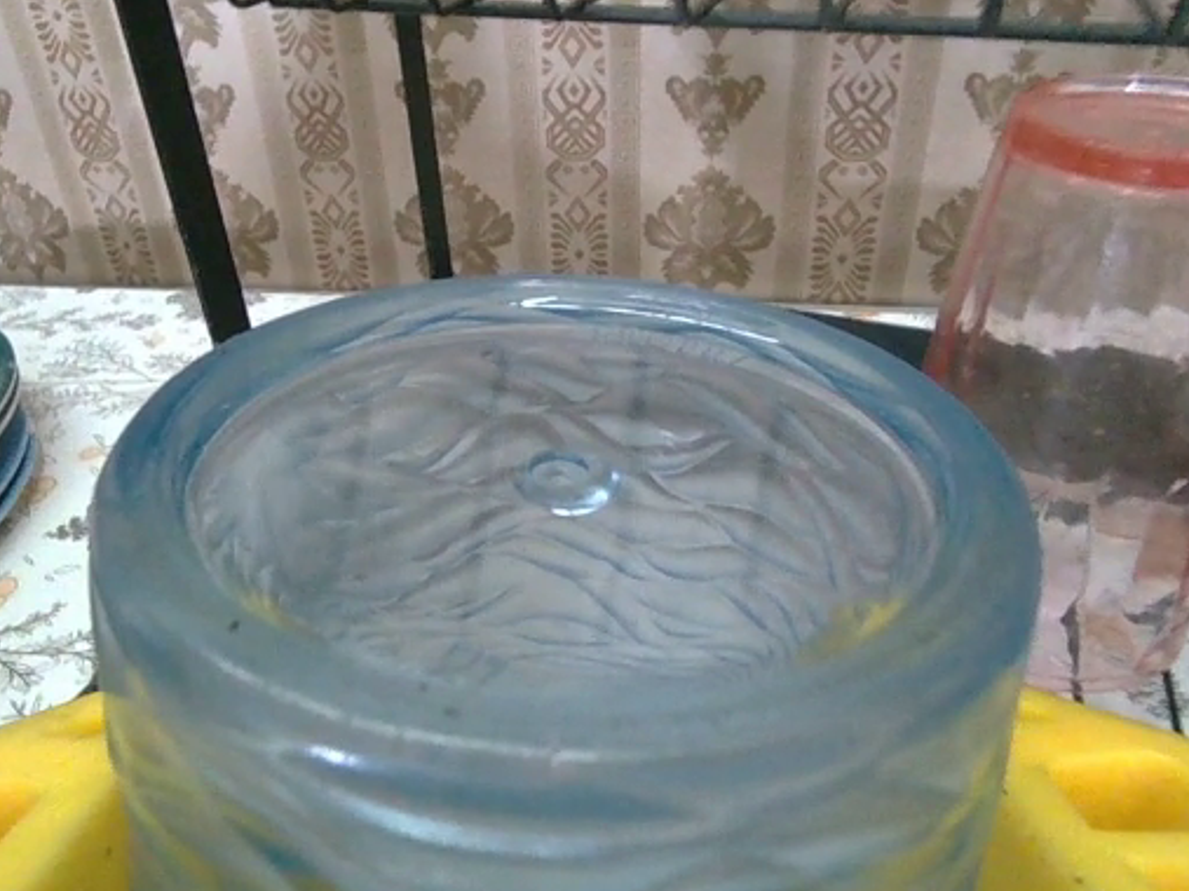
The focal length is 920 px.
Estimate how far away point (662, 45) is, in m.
0.449
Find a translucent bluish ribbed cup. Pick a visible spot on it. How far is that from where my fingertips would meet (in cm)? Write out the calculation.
Where the fingertips would meet: at (541, 721), depth: about 9.3 cm
Translucent bluish ribbed cup: at (442, 547), depth: about 10.7 cm
Ahead = object depth - fingertip depth = 10.7 - 9.3 = 1.4 cm
Right of the fingertips: about -1.1 cm
Down from the fingertips: about -1.5 cm
Distance = sqrt(ahead^2 + right^2 + down^2) = sqrt(1.4^2 + (-1.1)^2 + (-1.5)^2) = 2.3 cm
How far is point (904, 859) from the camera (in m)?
0.060
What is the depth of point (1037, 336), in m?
0.207
